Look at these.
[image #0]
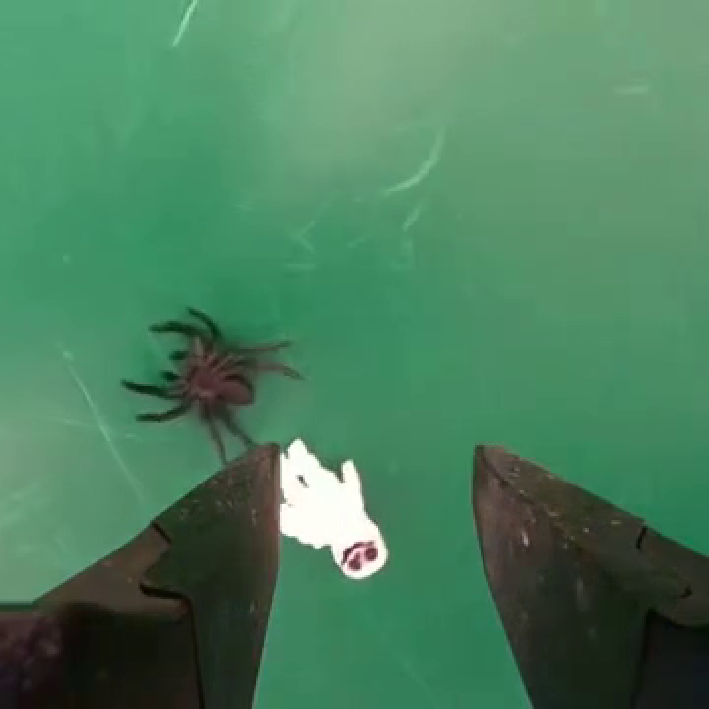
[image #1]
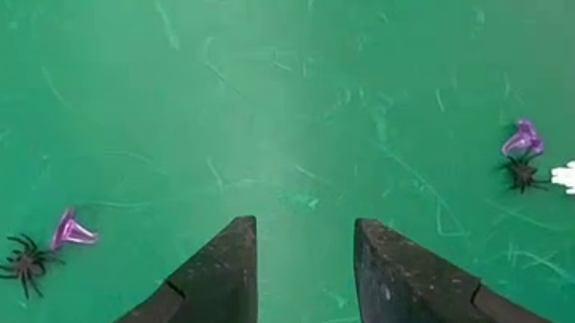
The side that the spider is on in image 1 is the left.
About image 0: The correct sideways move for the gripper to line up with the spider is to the left.
